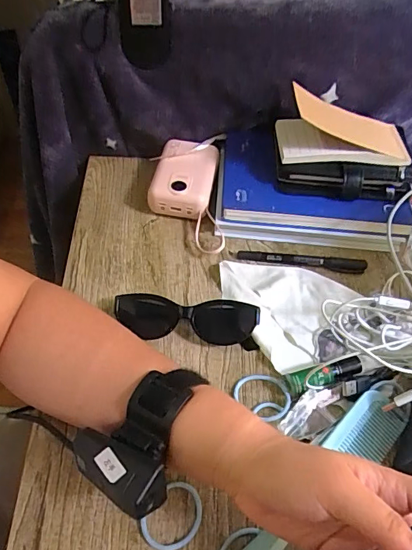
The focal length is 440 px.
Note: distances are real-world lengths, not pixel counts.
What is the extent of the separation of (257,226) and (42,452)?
1.043 ft

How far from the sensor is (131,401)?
29.7 cm

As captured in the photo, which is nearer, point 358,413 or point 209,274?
point 358,413

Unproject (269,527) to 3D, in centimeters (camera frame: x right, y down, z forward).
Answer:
(4.1, 16.4, 27.2)

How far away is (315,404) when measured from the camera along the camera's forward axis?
0.375 meters

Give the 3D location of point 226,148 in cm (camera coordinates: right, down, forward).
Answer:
(2.5, -15.4, 56.3)

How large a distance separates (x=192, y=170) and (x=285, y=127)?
117mm

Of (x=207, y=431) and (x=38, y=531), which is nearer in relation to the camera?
(x=207, y=431)

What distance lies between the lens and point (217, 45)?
1.622 feet

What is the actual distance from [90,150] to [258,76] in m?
0.221

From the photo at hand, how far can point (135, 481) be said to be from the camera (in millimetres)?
262

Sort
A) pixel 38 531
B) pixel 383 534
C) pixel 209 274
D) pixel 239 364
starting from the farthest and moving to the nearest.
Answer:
pixel 209 274 → pixel 239 364 → pixel 38 531 → pixel 383 534

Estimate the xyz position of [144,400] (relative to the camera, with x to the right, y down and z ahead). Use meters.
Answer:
(-0.042, 0.086, 0.293)

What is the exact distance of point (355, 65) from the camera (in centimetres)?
51.4

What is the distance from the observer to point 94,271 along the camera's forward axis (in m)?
0.468

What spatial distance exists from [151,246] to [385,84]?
0.319 metres

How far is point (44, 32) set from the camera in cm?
47.9

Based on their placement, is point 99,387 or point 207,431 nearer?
point 207,431

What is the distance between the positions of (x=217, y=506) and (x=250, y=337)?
0.154 metres

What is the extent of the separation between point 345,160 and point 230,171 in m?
0.128

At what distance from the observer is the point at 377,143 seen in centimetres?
49.6

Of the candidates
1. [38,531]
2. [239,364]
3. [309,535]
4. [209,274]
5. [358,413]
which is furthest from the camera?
[209,274]

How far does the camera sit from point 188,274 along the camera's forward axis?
0.473 meters
